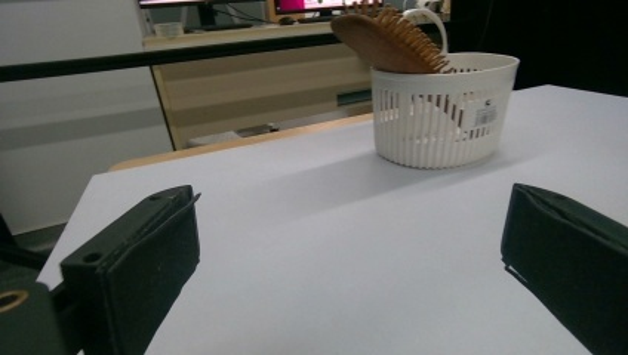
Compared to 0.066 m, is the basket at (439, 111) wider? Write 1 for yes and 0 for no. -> 1
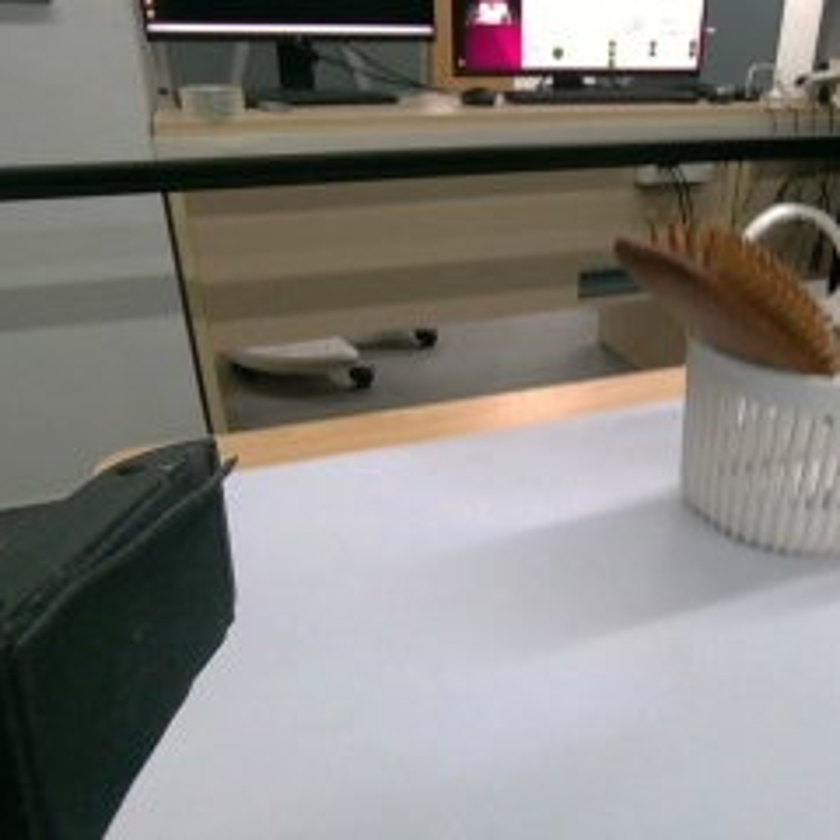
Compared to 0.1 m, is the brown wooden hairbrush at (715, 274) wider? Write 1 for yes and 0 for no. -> 0
